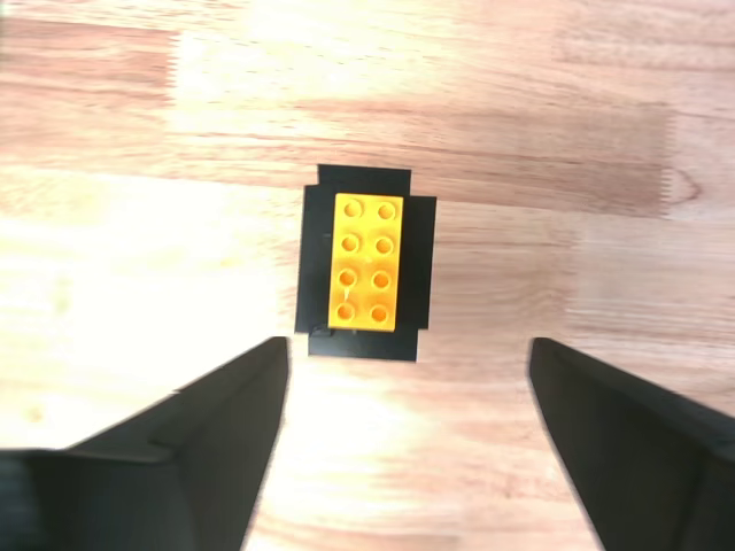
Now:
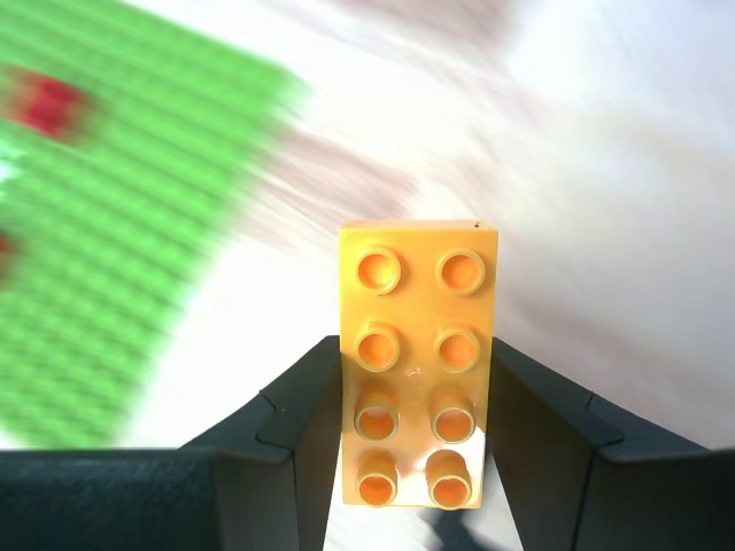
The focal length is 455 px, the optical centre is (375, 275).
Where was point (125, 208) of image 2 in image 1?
out of view
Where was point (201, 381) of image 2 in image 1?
[48, 303]
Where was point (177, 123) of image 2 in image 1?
out of view
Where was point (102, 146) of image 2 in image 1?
out of view
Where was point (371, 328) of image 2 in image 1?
moved
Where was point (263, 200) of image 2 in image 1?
[32, 105]
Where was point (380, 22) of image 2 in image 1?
out of view
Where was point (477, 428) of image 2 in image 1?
moved
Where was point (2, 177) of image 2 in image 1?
out of view
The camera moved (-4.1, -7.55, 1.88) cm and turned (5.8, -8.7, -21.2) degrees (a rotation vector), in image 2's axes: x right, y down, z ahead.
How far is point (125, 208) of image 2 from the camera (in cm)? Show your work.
In image 1: out of view, so can't triangulate
Depth by eye ≈ 26.1 cm
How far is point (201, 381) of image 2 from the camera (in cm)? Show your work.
In image 1: (48, 303)
Lens distortion: small
Without the rotation = (48, 303) rotated by (-5.8, 8.7, 21.2) degrees = (145, 246)
Disparity in y = 246 - 381 = -135 px
Pixels from centre = 246 - 275 = -29 px
Depth = (focal length * move down - pixels from centre * move ahead) / disparity = (455 * (-7.55) - (-29) * 1.88) / (-135) = (-3435.25 - (-54.52)) / (-135) = -3380.73 / (-135) = 25.0 cm
